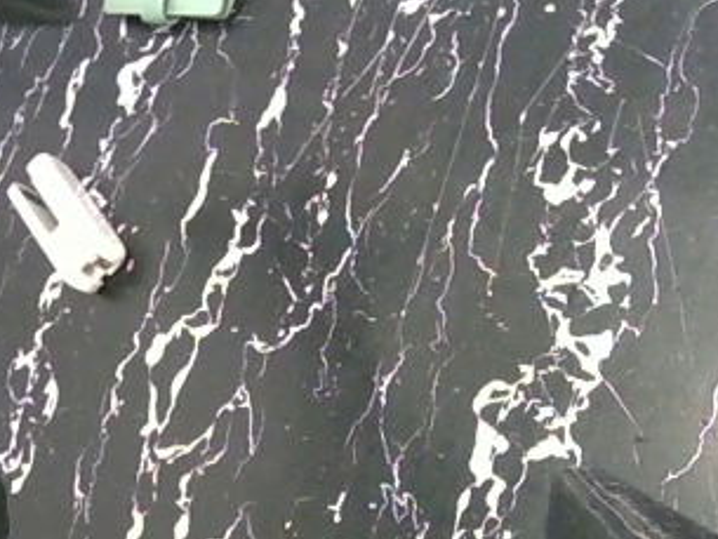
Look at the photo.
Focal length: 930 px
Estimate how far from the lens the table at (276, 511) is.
486 mm.
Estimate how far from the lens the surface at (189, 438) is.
527 mm.
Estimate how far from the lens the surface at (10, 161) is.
673 mm.
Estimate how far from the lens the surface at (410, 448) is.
463 mm.
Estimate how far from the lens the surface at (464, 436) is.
451 mm.
